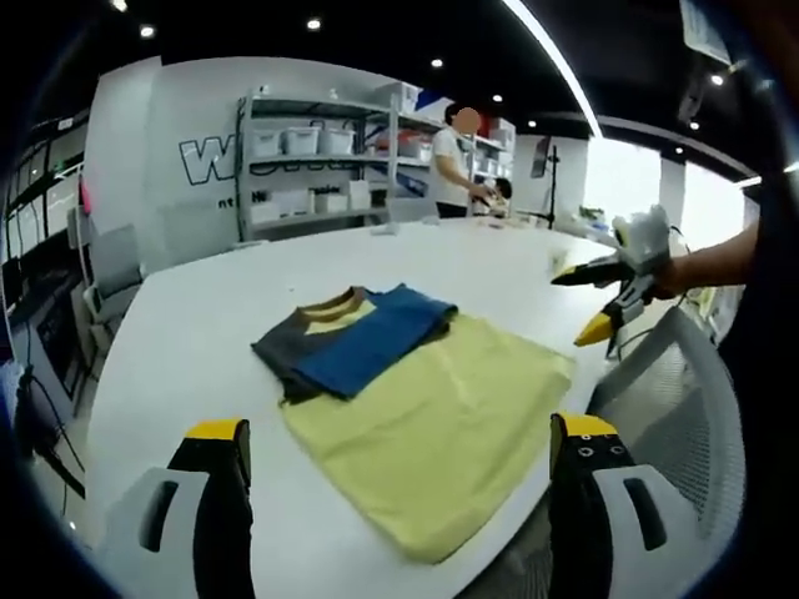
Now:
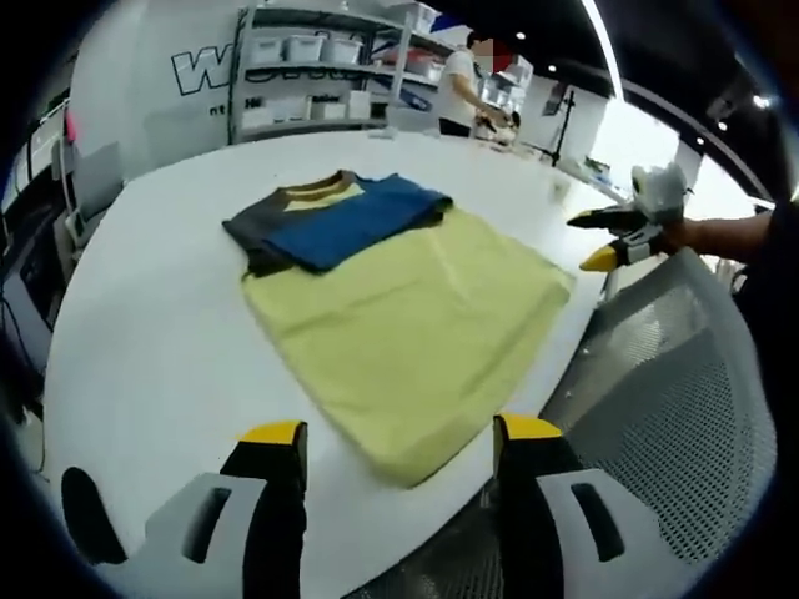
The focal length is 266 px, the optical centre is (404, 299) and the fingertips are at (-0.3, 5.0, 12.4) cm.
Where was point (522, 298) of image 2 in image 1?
[524, 397]
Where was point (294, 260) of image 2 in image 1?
[323, 389]
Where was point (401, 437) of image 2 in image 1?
[426, 529]
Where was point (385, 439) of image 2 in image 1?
[414, 532]
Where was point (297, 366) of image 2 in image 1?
[340, 482]
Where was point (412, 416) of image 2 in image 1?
[434, 513]
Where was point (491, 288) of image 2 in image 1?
[495, 394]
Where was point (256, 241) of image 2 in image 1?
[287, 370]
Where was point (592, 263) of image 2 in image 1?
[588, 337]
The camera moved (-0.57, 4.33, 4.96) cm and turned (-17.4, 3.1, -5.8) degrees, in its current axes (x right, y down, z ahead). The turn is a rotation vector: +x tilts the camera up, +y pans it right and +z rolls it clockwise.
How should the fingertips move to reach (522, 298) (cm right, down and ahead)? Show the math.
Match in image 1: (524, 397)
Lens distortion: too large to triangulate
Depth by eye ≈ 27.8 cm
Right of the camera ≈ 13.2 cm
Down from the camera ≈ 0.0 cm
From the fingertips = (right, down, depth) − fingertips = (13.2, 0.0, 27.8) − (-0.3, 5.0, 12.4) = (13.5, -5.0, 15.4) cm
Is that point where the fingertips would close? no
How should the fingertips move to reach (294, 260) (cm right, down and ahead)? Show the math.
Match in image 1: (323, 389)
Lens distortion: too large to triangulate
Depth by eye ≈ 25.2 cm
Right of the camera ≈ -11.2 cm
Down from the camera ≈ -4.0 cm
From the fingertips = (right, down, depth) − fingertips = (-11.2, -4.0, 25.2) − (-0.3, 5.0, 12.4) = (-10.9, -9.0, 12.8) cm
Is that point where the fingertips would close? no
